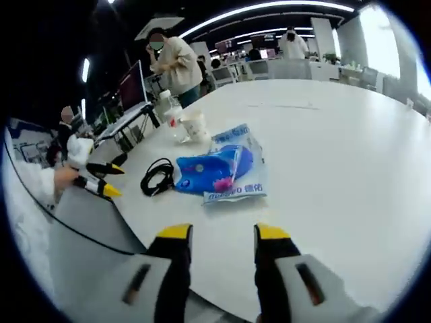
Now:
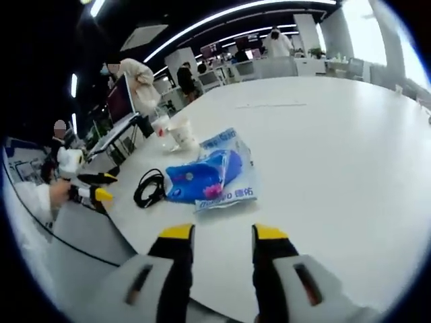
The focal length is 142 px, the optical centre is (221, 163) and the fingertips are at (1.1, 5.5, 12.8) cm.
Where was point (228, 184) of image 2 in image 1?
[238, 179]
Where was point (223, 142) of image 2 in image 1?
[235, 138]
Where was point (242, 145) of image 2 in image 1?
[254, 142]
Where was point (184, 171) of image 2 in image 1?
[195, 163]
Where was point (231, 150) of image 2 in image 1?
[243, 146]
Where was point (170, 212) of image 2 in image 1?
[177, 202]
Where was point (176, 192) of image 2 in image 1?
[185, 182]
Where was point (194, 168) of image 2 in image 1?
[206, 160]
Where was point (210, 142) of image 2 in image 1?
[222, 136]
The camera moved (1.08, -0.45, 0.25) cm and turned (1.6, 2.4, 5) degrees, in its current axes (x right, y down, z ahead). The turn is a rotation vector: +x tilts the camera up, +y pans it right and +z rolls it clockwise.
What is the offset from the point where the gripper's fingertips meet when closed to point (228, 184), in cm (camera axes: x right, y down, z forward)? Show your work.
Same point in image 1: (238, 179)
Lens distortion: small
With the camera's turn undone = (238, 179) rotated by (-1.6, -2.4, -5) degrees = (234, 182)
Parallax in x = 234 − 228 = 6 px, too small to triangulate
Estimated depth ≈ 24.9 cm
Right of the camera = (x − centre x) × depth / focal length = (228 − 221) × 24.9 / 142 = 1.2 cm
Down from the camera = (y − centre y) × depth / focal length = (184 − 163) × 24.9 / 142 = 3.7 cm
From the fingertips = (right, down, depth) − fingertips = (1.2, 3.7, 24.9) − (1.1, 5.5, 12.8) = (0.1, -1.8, 12.1) cm
Would the fingertips close on that exact spot? no
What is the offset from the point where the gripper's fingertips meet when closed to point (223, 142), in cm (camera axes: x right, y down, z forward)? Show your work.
Same point in image 1: (235, 138)
Lens distortion: small
With the camera's turn undone = (235, 138) rotated by (-1.6, -2.4, -5) degrees = (227, 141)
Parallax in x = 227 − 223 = 4 px, too small to triangulate
Estimated depth ≈ 34.7 cm
Right of the camera = (x − centre x) × depth / focal length = (223 − 221) × 34.7 / 142 = 0.5 cm
Down from the camera = (y − centre y) × depth / focal length = (142 − 163) × 34.7 / 142 = -5.1 cm
From the fingertips = (right, down, depth) − fingertips = (0.5, -5.1, 34.7) − (1.1, 5.5, 12.8) = (-0.6, -10.6, 21.9) cm
Would the fingertips close on that exact spot? no
